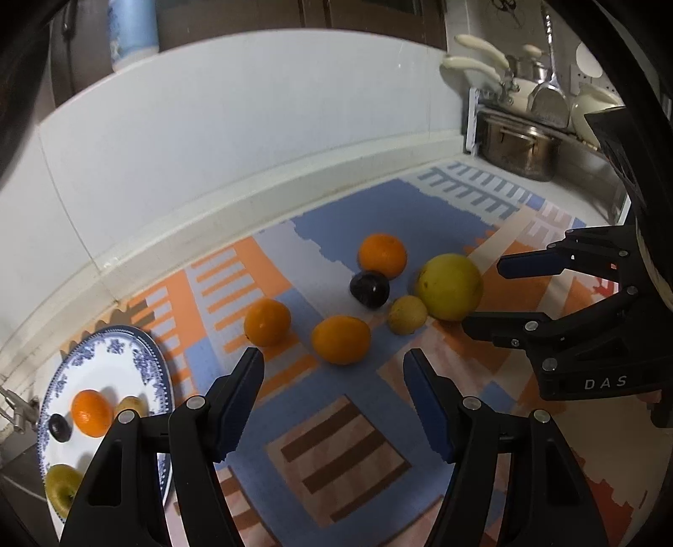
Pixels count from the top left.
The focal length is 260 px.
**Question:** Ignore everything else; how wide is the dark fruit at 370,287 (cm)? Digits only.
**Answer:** 3.0

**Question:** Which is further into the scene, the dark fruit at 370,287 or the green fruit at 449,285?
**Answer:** dark fruit

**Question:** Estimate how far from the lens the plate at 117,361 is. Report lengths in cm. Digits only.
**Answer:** 16.7

